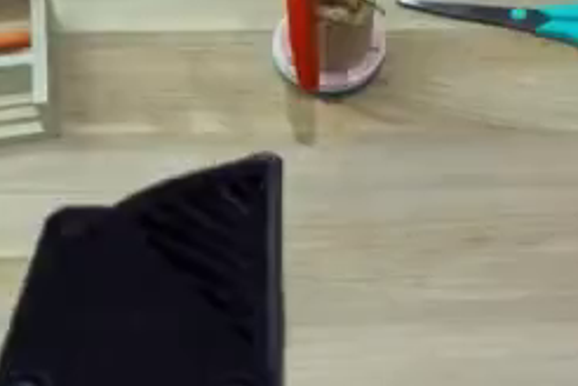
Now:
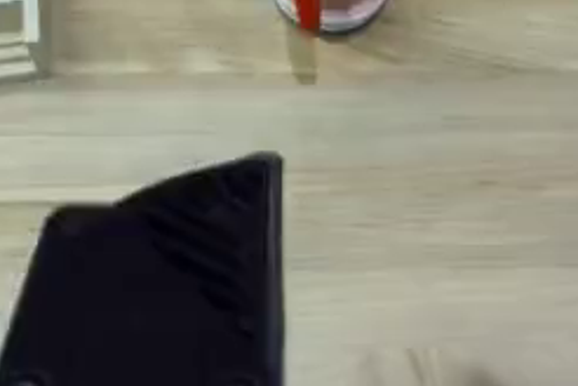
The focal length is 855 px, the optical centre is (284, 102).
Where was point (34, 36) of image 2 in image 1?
[42, 97]
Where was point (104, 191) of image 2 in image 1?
hidden
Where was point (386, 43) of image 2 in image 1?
[382, 104]
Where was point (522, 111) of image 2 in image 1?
[515, 170]
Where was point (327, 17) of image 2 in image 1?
[326, 79]
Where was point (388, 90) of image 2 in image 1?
[385, 149]
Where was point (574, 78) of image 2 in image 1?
[564, 138]
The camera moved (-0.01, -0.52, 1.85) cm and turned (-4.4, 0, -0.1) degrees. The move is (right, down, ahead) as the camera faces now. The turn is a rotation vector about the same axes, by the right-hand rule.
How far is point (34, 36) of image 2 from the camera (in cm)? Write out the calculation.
Match in image 1: (42, 97)
Lens distortion: small
Without the rotation = (42, 97) rotated by (4.4, 0, 0.1) degrees = (41, 31)
Parallax in x = 41 - 34 = 7 px, too small to triangulate
Estimated depth ≈ 53.4 cm
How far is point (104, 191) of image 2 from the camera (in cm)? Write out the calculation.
Match in image 1: hidden, so can't triangulate
Estimated depth ≈ 52.5 cm
